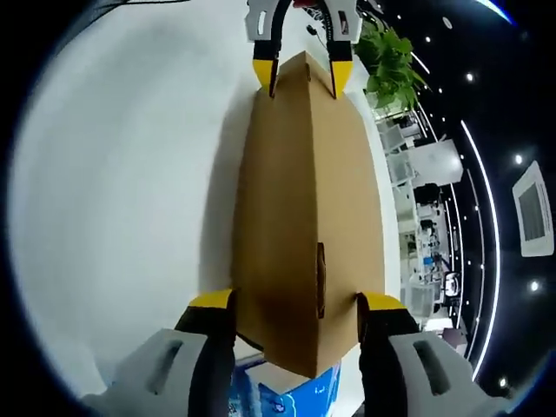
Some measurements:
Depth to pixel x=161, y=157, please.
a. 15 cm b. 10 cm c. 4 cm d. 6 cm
a

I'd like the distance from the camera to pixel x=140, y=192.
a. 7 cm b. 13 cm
b

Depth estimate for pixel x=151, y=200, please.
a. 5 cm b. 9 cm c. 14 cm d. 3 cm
c

